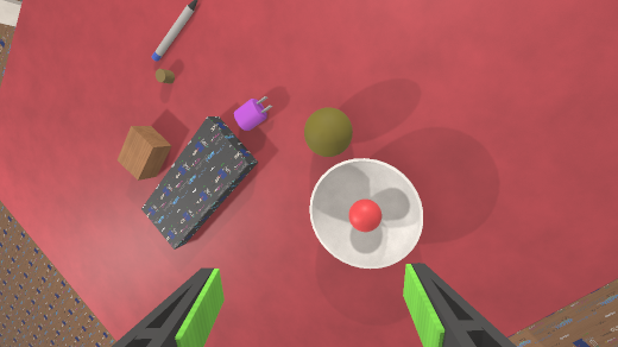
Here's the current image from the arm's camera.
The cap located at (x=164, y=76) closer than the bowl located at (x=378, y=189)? no
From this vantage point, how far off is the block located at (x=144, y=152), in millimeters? I'd estimate 452 mm.
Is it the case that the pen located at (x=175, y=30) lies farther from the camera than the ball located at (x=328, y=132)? yes
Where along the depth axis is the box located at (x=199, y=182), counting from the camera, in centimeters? The box located at (x=199, y=182) sits about 43.2 cm away.
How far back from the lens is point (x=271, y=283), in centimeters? 44.4 cm, roughly.
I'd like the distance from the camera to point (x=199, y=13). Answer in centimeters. 41.4 cm from the camera.
